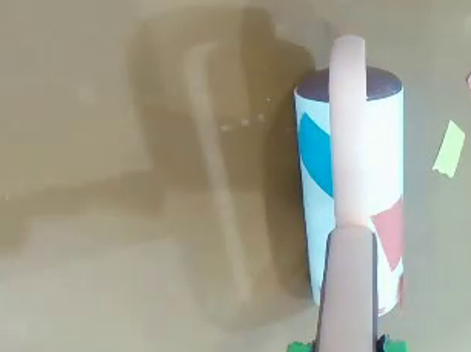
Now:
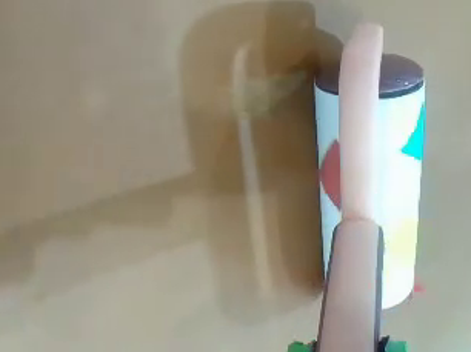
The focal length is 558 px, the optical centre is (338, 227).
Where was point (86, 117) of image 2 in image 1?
[413, 6]
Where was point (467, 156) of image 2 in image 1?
out of view
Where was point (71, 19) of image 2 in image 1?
out of view
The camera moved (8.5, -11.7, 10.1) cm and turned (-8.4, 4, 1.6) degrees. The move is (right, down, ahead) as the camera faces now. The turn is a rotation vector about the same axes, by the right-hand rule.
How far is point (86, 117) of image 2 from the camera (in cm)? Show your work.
In image 1: (413, 6)
Lens distortion: too large to triangulate
Depth by eye ~ 14.2 cm
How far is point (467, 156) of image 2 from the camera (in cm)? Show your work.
In image 1: out of view, so can't triangulate
Depth by eye ~ 34.3 cm
